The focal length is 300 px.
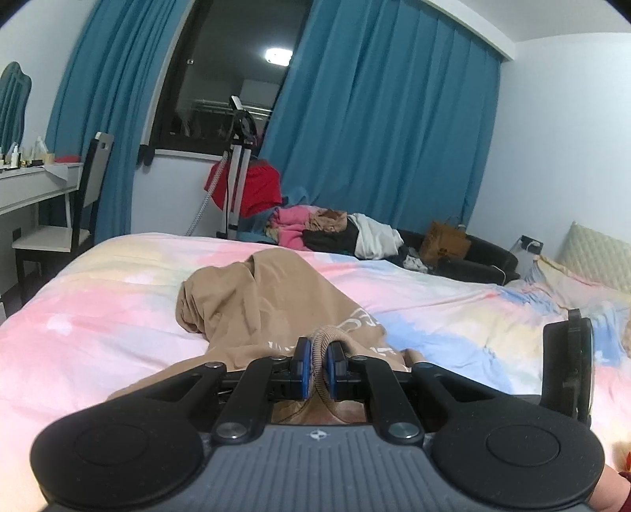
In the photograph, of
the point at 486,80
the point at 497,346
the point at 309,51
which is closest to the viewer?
the point at 497,346

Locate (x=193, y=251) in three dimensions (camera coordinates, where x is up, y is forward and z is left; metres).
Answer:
(0.051, 0.637, 0.290)

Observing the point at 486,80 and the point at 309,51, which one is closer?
the point at 309,51

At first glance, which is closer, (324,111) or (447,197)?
(324,111)

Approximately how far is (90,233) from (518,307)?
204.2 cm

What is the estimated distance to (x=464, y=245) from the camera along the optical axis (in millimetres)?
2001

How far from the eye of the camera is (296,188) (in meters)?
1.843

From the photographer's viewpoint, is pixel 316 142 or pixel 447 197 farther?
pixel 447 197

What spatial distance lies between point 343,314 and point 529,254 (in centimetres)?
183.9

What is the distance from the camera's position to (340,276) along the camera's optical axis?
0.704m

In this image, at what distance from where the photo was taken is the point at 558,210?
1.508 metres

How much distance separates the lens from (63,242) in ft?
3.530

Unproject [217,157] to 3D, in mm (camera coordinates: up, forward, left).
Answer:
(732, 1713, 652)

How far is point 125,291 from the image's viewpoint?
40.9cm

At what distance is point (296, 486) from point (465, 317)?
28.34 inches

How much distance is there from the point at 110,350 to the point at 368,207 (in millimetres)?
1970

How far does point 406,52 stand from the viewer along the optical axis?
5.400ft

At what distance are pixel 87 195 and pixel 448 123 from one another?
2.389m

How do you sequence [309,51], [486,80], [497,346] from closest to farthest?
[497,346] → [309,51] → [486,80]

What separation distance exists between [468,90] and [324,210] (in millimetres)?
1602

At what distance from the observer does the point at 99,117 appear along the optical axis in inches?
52.10

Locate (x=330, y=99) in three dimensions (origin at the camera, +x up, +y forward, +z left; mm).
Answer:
(1111, 1689, -59)

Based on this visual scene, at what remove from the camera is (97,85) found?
121.1 centimetres
